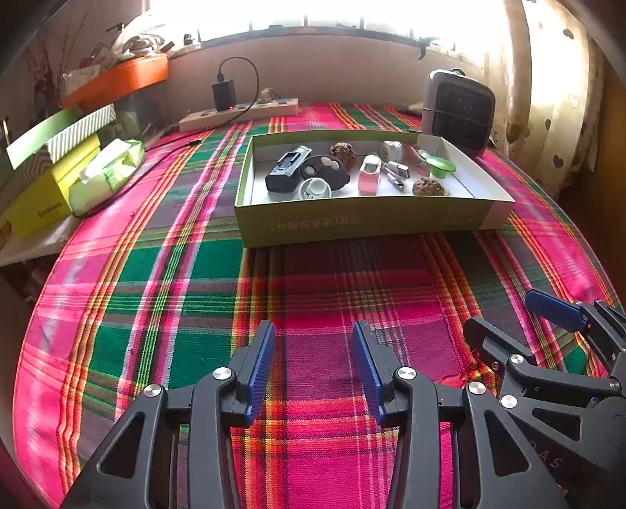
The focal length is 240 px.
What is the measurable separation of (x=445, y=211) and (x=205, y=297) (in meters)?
0.181

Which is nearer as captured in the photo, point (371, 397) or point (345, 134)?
point (371, 397)

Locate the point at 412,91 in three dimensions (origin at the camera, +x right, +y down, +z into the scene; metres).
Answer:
(0.272, -0.474, 0.485)

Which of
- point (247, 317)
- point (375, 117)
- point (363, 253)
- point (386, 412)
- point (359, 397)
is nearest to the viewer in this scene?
point (386, 412)

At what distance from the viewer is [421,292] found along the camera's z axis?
0.144m

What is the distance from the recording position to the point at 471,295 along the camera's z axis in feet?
0.462

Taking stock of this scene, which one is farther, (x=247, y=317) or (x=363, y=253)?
(x=363, y=253)

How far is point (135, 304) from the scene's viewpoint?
0.453ft

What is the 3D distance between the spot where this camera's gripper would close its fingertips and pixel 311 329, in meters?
0.001

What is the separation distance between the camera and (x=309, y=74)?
1.515ft

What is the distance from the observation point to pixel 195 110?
1.605 feet

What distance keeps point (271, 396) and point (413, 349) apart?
0.079 meters

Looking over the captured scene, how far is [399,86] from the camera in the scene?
0.479 metres

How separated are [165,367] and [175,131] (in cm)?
53.9

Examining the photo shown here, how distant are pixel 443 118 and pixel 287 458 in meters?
0.416

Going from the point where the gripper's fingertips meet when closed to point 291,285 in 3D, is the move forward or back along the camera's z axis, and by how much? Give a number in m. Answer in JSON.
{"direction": "forward", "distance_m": 0.019}

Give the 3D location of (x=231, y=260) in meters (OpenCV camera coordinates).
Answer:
(-0.057, -0.004, 0.164)

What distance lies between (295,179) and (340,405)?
0.589 feet

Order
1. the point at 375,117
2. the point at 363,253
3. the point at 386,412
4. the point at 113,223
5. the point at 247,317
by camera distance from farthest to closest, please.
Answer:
the point at 375,117 → the point at 113,223 → the point at 363,253 → the point at 247,317 → the point at 386,412

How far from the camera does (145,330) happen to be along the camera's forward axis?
0.126 m

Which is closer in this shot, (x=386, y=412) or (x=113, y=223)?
(x=386, y=412)

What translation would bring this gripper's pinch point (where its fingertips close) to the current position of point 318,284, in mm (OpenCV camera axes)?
(4, -24, 19)

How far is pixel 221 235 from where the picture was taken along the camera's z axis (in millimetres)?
180

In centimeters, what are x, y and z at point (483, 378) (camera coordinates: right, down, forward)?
(9.9, 6.5, 10.3)

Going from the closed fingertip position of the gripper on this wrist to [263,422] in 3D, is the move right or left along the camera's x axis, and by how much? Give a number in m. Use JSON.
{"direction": "left", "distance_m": 0.024}

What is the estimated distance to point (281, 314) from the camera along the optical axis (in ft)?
0.446

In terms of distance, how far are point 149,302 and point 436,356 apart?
0.186 m
